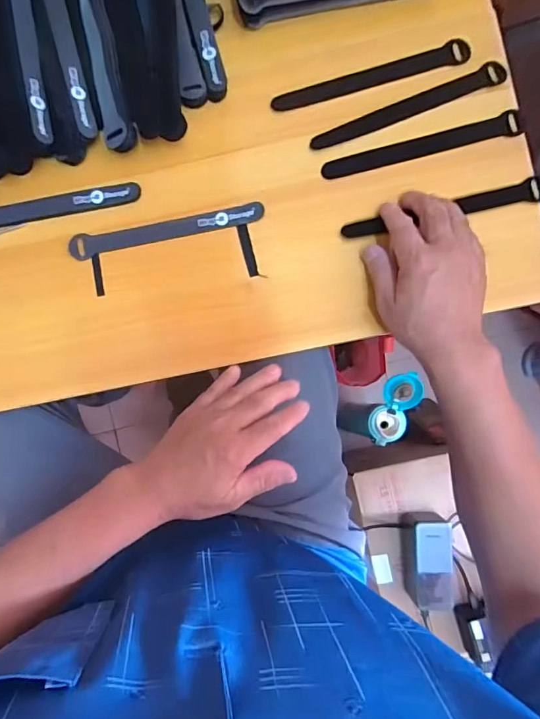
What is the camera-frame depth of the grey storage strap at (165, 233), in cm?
43.5
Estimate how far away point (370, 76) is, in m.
0.424
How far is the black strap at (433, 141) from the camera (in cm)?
42.3
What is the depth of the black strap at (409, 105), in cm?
42.5
